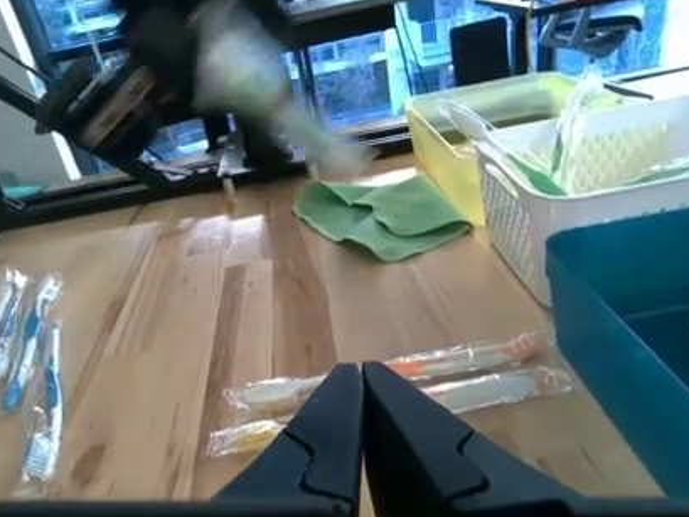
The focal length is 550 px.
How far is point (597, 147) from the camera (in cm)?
43.7
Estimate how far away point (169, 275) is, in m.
0.510
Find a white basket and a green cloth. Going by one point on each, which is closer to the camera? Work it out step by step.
White basket: pixel (647, 133), depth ≈ 43.6 cm
Green cloth: pixel (400, 219), depth ≈ 50.3 cm
Depths: 43.6 < 50.3
Closer to the camera: white basket
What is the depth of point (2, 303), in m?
0.483
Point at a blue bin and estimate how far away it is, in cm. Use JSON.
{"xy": [644, 271], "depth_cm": 32.9}
